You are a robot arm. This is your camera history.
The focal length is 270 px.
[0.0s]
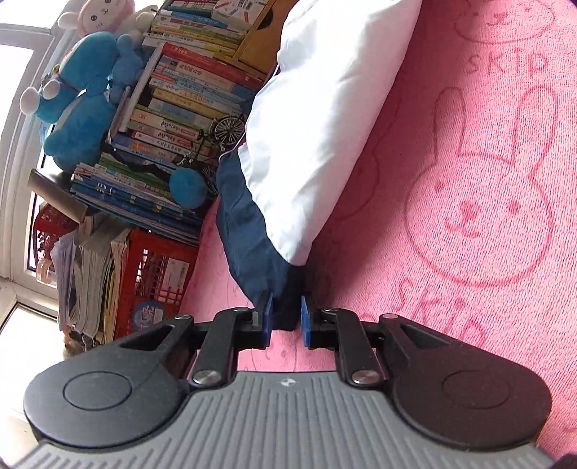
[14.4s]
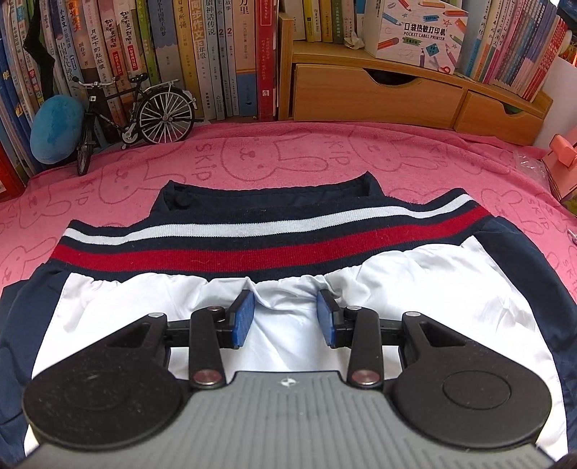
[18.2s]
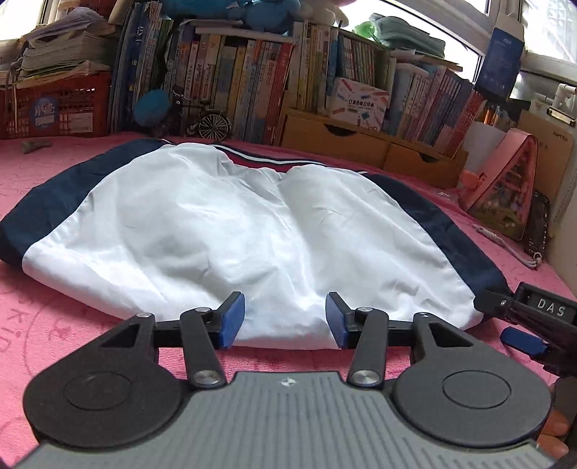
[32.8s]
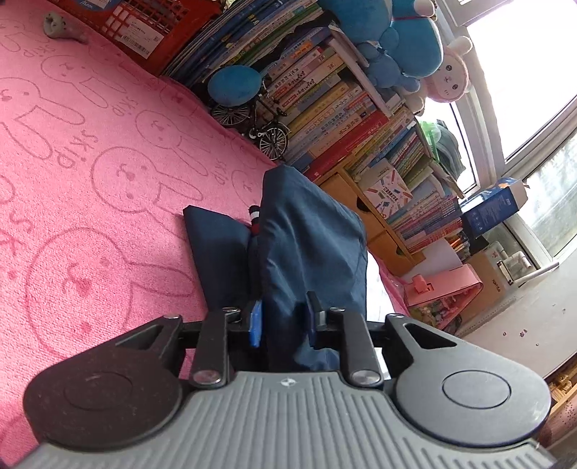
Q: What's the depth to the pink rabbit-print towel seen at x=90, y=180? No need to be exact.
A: 14 cm
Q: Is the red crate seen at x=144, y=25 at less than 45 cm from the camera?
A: Yep
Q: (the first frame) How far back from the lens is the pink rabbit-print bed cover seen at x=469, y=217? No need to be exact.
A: 10 cm
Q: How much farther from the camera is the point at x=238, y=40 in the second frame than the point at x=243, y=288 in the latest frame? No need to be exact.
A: 5 cm
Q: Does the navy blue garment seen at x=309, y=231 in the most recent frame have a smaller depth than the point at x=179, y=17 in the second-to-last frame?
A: Yep
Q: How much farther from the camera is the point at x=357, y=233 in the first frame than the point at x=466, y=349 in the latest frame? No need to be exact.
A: 9 cm
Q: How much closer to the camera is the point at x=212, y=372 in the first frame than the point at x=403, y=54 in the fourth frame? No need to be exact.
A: 34 cm
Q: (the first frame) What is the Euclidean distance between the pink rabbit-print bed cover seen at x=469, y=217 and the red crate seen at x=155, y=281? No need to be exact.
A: 52 cm
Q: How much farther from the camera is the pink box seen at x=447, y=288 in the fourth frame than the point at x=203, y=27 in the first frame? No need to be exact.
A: 22 cm
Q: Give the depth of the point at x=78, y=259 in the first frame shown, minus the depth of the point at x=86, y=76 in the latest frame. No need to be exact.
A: 20 cm
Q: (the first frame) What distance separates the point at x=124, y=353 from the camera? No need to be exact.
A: 6 cm
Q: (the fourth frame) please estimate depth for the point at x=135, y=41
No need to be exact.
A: 26 cm
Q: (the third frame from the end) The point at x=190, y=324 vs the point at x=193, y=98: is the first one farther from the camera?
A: Nope
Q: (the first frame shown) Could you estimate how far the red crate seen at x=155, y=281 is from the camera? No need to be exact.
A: 48 cm
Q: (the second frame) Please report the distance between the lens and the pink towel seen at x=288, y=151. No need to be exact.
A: 26 cm
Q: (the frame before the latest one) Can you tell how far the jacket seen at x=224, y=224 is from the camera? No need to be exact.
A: 20 cm
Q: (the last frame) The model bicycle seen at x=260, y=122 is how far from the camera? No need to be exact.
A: 44 cm
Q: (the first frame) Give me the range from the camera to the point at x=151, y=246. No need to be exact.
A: 46 cm
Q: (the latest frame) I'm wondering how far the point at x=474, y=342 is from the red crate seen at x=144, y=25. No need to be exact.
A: 115 cm
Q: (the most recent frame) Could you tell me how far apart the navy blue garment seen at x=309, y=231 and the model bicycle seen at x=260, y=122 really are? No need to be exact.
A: 33 cm
